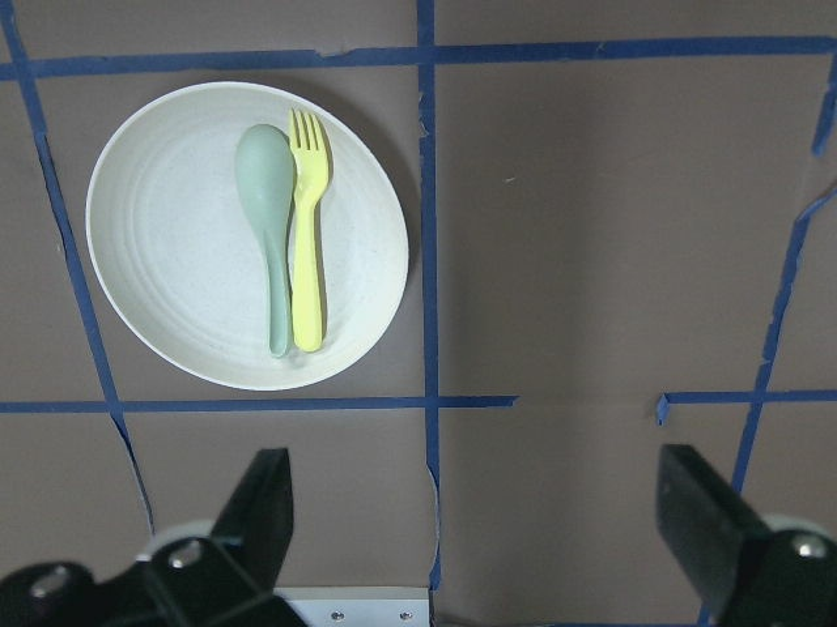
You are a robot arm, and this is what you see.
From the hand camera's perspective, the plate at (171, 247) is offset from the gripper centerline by 0.03 meters up.
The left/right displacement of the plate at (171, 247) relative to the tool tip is 0.19 meters left.
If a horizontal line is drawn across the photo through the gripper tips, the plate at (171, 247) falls above it.
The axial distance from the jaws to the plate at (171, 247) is 0.25 meters.
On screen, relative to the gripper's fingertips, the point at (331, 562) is lower.
